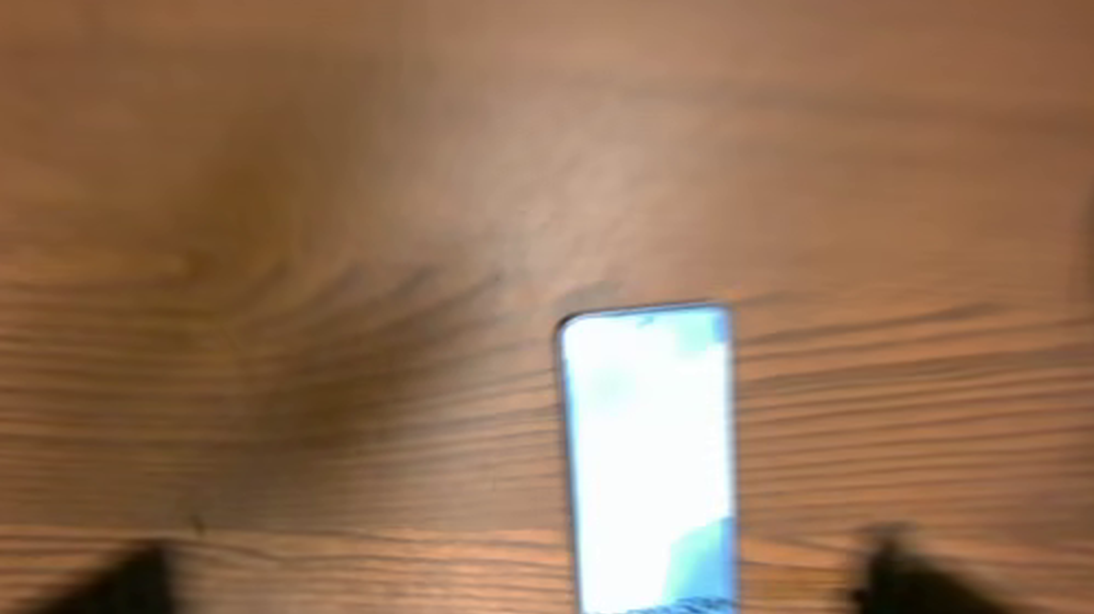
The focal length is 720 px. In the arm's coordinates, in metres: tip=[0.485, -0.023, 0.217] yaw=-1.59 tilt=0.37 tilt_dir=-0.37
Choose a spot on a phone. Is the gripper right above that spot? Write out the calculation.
Phone: pixel (643, 356)
Where the gripper would land: (429, 345)
Error right in the image ~ 0.094 m
Error up in the image ~ -0.004 m
Image right, in the arm's axes = (cos(yaw), sin(yaw)) = (cos(-1.59), sin(-1.59)) = (-0.019, -1.000)
Image up, in the arm's axes = (-sin(yaw), cos(yaw)) = (1.000, -0.019)
Move = error right * image right + error up * image up = 0.094 * (-0.019, -1.000) + (-0.004) * (1.000, -0.019) = (-0.006, -0.094) m
Target = tip + move = (0.485, -0.023) + (-0.006, -0.094) = (0.479, -0.117) m
Distance to move = sqrt((-0.006)**2 + (-0.094)**2) = 0.094 m
Lined up (within 0.02 m)? 0.094 >= 0.02, so no
